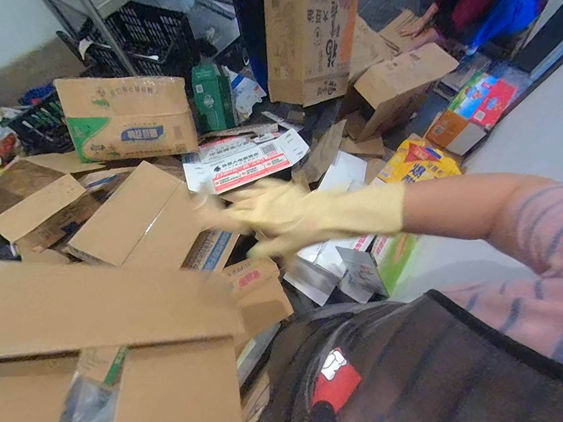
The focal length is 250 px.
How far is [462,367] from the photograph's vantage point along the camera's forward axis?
0.551 feet

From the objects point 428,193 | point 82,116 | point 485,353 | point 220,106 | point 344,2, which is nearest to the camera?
point 485,353

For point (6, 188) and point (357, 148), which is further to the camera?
point (357, 148)

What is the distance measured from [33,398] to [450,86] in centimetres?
229.9

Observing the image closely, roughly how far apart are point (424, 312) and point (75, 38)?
1717 millimetres

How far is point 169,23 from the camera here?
130.9cm

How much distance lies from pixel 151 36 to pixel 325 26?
2.990ft

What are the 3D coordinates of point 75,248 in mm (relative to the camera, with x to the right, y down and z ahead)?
(-632, 115, 772)

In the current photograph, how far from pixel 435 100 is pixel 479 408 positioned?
4.831 ft

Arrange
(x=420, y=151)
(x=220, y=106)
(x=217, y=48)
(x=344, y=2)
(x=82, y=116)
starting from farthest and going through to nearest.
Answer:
(x=217, y=48)
(x=220, y=106)
(x=420, y=151)
(x=344, y=2)
(x=82, y=116)

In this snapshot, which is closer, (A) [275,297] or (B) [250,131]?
(A) [275,297]

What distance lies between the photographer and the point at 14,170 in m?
1.015

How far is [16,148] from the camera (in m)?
1.199

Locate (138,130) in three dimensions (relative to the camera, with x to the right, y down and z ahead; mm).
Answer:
(-558, -315, 984)

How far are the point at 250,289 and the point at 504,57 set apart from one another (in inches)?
83.77

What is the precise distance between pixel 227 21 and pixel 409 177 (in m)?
1.407

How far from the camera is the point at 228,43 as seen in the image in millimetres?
1551

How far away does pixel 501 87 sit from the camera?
1294mm

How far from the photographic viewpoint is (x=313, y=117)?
5.202ft

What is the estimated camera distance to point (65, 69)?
1.254 metres

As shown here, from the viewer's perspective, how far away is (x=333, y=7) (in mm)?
1077

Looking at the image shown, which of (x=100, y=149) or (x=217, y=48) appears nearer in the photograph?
(x=100, y=149)

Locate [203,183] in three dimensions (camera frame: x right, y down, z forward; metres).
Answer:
(-0.327, -0.113, 1.055)
